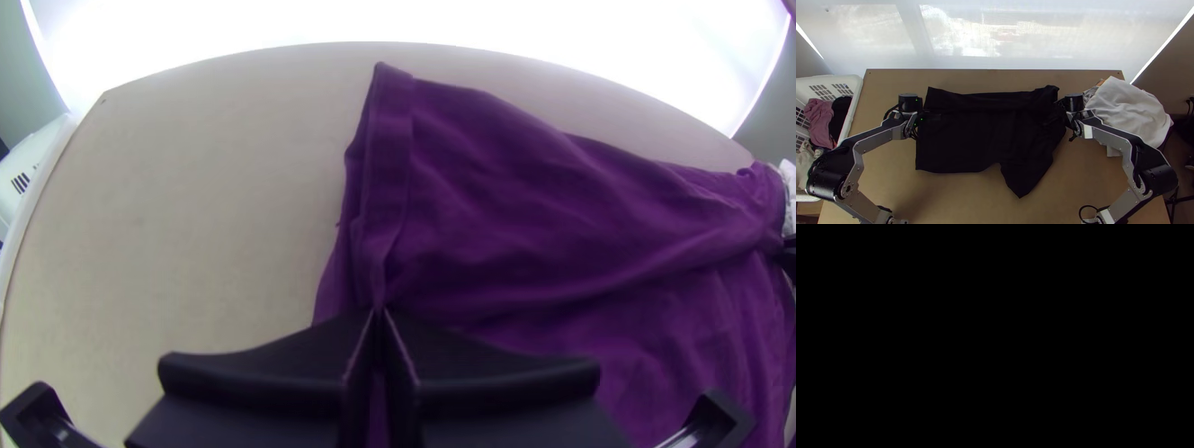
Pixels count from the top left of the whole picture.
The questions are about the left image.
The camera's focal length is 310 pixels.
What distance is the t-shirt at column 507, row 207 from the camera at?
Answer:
Its depth is about 13.4 centimetres.
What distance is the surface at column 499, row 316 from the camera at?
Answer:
Its depth is about 12.3 centimetres.
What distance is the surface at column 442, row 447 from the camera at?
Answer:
Its depth is about 3.3 centimetres.
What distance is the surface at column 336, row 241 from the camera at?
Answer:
Its depth is about 12.5 centimetres.
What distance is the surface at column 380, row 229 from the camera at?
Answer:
Its depth is about 12.2 centimetres.
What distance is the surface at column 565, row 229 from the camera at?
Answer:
Its depth is about 13.2 centimetres.
